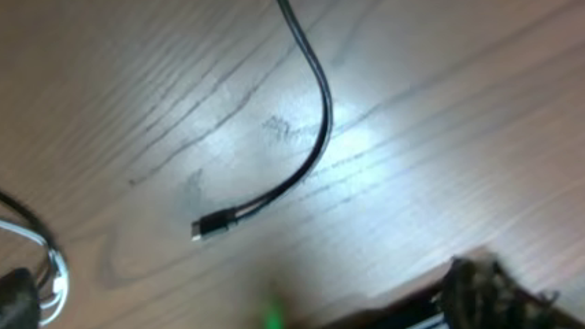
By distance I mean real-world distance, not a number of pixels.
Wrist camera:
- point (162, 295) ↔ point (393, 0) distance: 255 mm
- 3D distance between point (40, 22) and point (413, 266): 294 mm
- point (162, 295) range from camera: 329 mm
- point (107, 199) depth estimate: 269 mm
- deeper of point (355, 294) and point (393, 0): point (355, 294)
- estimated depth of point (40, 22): 201 mm
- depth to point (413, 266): 346 mm
